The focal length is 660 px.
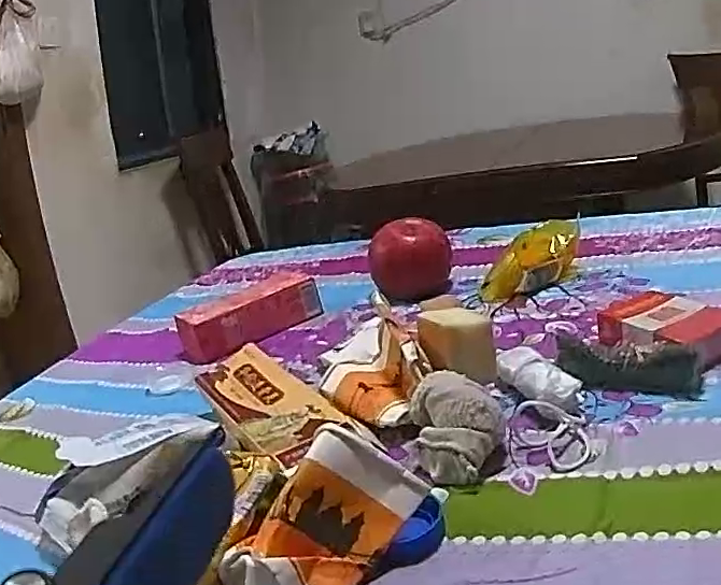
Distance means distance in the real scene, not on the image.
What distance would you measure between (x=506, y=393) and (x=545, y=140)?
4.867ft

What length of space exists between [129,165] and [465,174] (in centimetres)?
117.2

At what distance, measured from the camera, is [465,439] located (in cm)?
31.6

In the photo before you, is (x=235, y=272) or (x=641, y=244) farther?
(x=235, y=272)

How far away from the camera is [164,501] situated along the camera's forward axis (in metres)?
0.097

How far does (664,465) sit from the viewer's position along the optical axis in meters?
0.281

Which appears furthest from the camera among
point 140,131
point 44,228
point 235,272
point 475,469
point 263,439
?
point 140,131

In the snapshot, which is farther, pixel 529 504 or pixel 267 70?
pixel 267 70

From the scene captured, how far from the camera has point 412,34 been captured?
2.437m

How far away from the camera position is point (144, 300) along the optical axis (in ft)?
6.591

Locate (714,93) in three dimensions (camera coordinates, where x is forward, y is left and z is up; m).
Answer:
(1.921, -1.161, 0.678)

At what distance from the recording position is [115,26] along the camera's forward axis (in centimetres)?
203.4

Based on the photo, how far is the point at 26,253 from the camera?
1.638 m

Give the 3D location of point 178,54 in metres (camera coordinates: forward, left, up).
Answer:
(2.409, 0.745, 0.902)

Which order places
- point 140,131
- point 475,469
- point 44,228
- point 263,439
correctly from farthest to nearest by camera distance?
point 140,131
point 44,228
point 263,439
point 475,469

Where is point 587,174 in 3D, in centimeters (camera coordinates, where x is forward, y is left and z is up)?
(125.0, -44.6, 23.6)

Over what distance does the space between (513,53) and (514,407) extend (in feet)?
7.233

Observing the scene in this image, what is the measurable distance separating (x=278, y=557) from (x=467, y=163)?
52.36 inches

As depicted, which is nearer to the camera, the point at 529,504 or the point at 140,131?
the point at 529,504

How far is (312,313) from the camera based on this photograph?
0.638m

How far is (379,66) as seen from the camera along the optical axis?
99.46 inches

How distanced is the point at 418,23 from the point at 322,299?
203.1cm

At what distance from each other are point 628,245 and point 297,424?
16.57 inches
